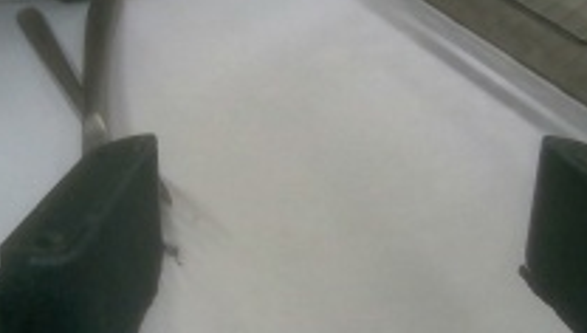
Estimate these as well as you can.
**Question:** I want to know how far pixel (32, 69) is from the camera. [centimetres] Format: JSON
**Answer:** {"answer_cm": 31.3}

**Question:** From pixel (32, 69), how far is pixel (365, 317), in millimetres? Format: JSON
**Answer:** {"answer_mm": 212}

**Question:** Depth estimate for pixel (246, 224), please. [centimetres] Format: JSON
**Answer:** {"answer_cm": 24.8}

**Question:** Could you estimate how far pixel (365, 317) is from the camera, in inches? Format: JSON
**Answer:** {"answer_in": 8.7}

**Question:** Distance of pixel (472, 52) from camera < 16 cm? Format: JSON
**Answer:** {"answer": false}

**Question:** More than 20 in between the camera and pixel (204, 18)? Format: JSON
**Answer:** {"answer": false}

